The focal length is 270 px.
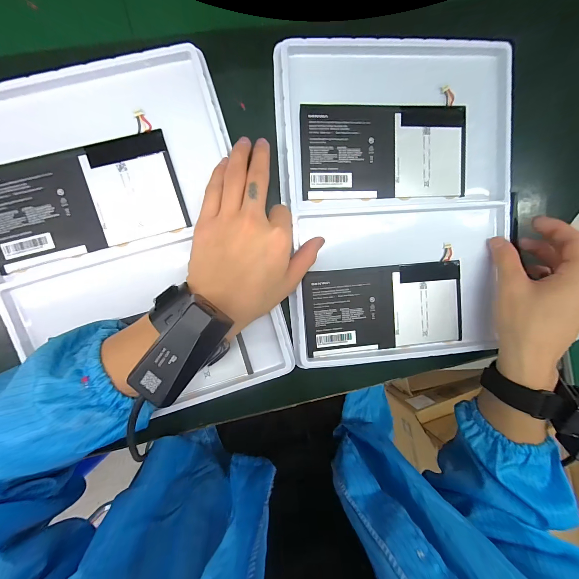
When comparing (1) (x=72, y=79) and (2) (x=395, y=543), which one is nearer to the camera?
(2) (x=395, y=543)

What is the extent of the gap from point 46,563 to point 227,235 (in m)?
0.240

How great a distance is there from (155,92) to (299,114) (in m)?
0.133

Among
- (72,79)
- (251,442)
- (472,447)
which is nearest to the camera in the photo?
(72,79)

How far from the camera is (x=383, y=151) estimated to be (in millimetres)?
281

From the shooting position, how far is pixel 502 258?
0.281 m

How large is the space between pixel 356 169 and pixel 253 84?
0.134 m

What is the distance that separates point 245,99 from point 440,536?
1.343ft

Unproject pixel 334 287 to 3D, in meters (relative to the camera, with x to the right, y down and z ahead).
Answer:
(0.048, -0.002, 0.290)

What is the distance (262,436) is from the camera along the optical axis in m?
0.351

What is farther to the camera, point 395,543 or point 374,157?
point 374,157

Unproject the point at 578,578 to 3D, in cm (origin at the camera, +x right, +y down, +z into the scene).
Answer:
(24.5, 24.5, 23.1)

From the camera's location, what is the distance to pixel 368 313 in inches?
11.63

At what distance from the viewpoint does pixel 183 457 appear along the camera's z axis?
27.4 cm

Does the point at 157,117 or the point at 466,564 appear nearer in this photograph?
the point at 466,564

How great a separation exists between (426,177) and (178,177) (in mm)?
252

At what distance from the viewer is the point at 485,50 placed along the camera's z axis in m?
0.278

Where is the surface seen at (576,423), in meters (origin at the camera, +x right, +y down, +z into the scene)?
(0.253, 0.119, 0.241)

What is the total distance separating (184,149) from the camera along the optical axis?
255mm

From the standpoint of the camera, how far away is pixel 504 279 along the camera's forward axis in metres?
0.274

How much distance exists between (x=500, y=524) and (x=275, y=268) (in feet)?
1.100

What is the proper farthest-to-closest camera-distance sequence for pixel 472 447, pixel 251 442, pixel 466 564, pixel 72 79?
pixel 251 442
pixel 472 447
pixel 72 79
pixel 466 564

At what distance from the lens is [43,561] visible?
16.7 centimetres
